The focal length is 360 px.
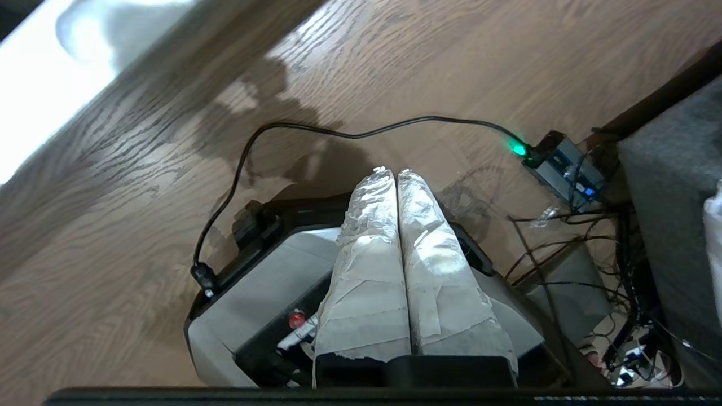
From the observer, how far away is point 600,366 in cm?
131.6

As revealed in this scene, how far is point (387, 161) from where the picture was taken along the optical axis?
74.6 centimetres

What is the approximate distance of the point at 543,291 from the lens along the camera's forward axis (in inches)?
39.97

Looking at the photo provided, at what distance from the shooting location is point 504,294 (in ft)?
2.234

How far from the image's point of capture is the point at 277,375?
0.635 metres

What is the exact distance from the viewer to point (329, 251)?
1.718 feet
